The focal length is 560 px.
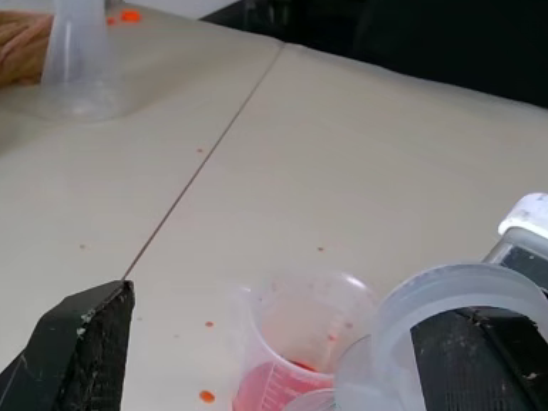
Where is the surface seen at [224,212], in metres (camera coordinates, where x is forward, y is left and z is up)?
(0.473, 0.043, -0.006)

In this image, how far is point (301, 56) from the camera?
80.5 centimetres

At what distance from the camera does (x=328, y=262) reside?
1.472ft

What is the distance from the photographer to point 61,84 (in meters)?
0.531

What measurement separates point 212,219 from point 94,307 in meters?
0.385

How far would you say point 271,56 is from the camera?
78.3cm

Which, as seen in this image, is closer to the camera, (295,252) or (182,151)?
(295,252)

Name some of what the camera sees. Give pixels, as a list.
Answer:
- smaller cup (302, 360)

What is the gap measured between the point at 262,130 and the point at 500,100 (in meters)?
0.400

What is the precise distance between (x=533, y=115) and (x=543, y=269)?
2.391 feet

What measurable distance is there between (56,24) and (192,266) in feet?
0.899

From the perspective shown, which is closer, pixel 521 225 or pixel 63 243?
pixel 521 225

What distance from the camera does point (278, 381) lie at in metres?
0.275

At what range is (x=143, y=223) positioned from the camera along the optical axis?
44.0cm

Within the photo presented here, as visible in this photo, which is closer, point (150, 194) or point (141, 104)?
point (150, 194)

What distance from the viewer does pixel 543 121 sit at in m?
0.797

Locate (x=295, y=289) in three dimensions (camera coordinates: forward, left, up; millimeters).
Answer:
(312, -11, -47)

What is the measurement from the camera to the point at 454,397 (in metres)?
0.084
